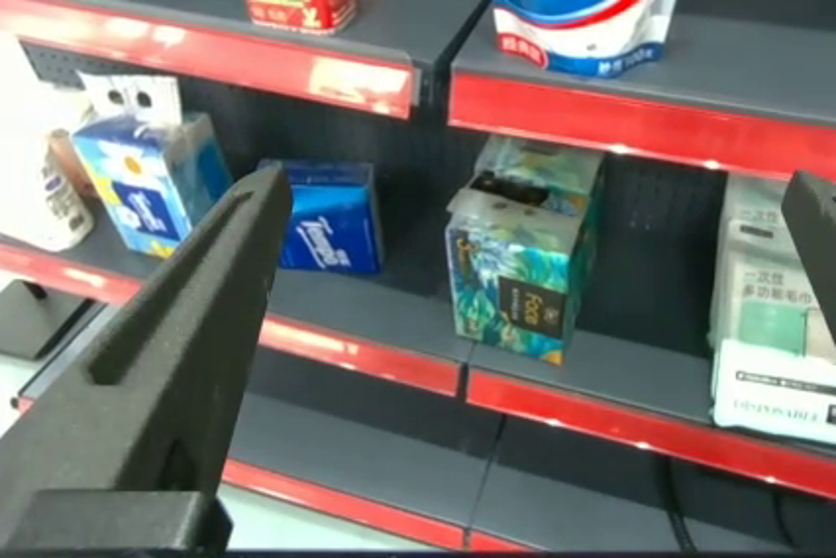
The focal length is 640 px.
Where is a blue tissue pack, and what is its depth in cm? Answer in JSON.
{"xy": [330, 244], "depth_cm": 78.1}
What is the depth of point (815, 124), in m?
0.423
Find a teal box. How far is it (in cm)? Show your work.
Location: (156, 169)
Edges: (104, 202), (216, 145)
Span in the image = sqrt((216 - 104)**2 + (202 - 145)**2) = 126 px
Physical span ~ 14.8 cm
Depth = focal length * physical span / span in the image = 640 * 14.8 / 126 = 75.2 cm
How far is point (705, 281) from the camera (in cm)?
82.7
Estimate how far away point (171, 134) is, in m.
0.711
